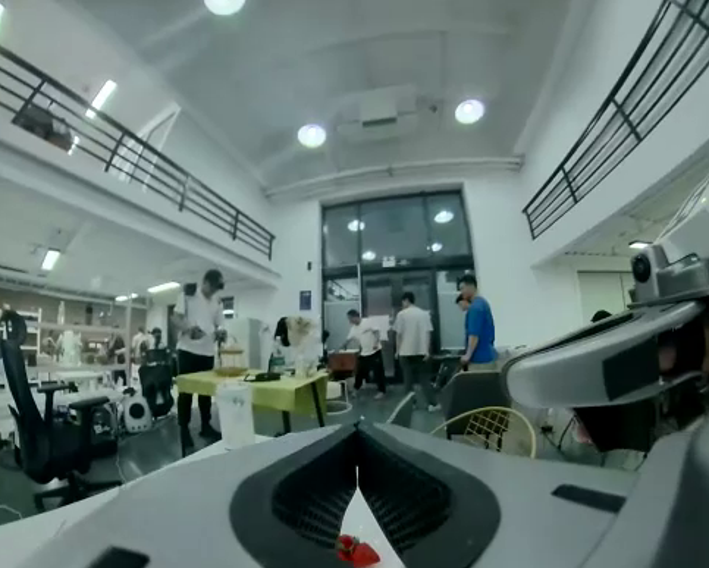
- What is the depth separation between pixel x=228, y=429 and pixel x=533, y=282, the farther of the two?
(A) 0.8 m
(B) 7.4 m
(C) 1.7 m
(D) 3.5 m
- (D) 3.5 m
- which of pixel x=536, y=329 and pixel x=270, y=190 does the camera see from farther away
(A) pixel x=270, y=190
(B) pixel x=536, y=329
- (A) pixel x=270, y=190
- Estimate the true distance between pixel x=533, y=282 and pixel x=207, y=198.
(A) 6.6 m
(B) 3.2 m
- (A) 6.6 m
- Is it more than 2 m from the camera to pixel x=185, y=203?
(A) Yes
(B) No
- (A) Yes
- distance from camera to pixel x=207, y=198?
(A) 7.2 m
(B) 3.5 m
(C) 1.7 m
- (B) 3.5 m
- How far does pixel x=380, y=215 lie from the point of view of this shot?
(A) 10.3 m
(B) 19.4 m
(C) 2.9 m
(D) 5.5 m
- (D) 5.5 m
